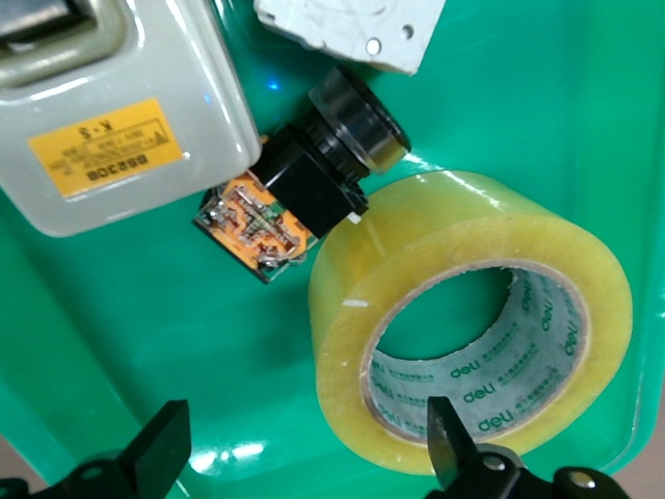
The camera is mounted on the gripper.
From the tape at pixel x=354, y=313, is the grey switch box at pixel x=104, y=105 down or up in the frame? Up
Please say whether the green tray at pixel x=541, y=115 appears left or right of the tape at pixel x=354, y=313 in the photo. Right
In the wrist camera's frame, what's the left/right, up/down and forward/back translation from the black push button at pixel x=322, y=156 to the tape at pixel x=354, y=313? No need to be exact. Right 10 millimetres, down 47 millimetres, back 1 millimetre
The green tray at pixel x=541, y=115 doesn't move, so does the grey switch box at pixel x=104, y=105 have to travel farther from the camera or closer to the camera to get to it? Farther
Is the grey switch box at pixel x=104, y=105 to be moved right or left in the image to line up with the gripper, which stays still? Right
